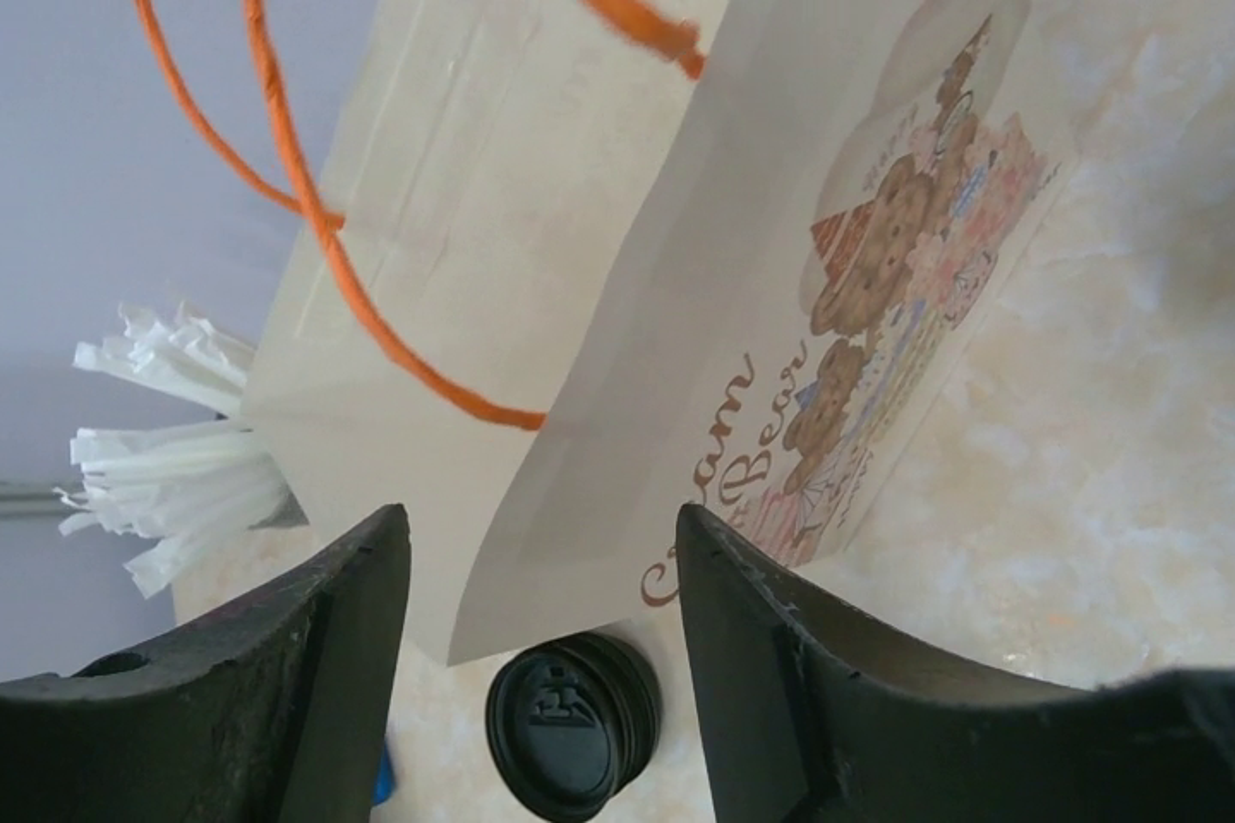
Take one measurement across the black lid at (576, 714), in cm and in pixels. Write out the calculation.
Actual span ~ 10.7 cm
Edge pixels: (506, 782), (639, 655)
Span in pixels = sqrt((639 - 506)**2 + (782 - 655)**2) = 184 px
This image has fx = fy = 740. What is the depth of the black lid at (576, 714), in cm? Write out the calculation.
Depth = focal length * actual span / span in pixels = 740 * 10.7 / 184 = 43.0 cm
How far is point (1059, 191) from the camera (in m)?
0.326
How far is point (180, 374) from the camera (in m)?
0.375
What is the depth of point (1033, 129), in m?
0.268
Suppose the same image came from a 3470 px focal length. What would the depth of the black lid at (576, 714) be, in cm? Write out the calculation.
Depth = focal length * actual span / span in pixels = 3470 * 10.7 / 184 = 201.8 cm
